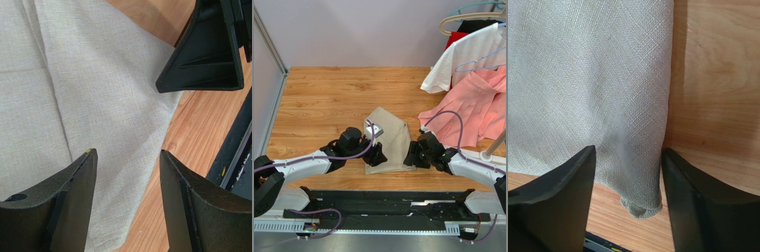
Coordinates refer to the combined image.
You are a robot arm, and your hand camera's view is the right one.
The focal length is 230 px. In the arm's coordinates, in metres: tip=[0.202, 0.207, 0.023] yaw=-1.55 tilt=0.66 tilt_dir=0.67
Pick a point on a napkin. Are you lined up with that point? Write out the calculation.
Napkin: pixel (566, 79)
Where the gripper would land if lowered vertically: (629, 150)
Gap right in the picture ≈ -0.048 m
Gap up in the picture ≈ 0.044 m
Picture right, in the arm's axes = (cos(yaw), sin(yaw)) = (cos(-1.55), sin(-1.55)) = (0.021, -1.000)
Picture up, in the arm's axes = (-sin(yaw), cos(yaw)) = (1.000, 0.021)
Move = gap right × picture right + gap up × picture up = -0.048 × (0.021, -1.000) + 0.044 × (1.000, 0.021) = (0.043, 0.049) m
New position = tip + move = (0.202, 0.207) + (0.043, 0.049) = (0.245, 0.256) m
Length of the move = √(0.043² + 0.049²) = 0.065 m
Lined up (within 0.02 m)? 0.065 ≥ 0.02, so no
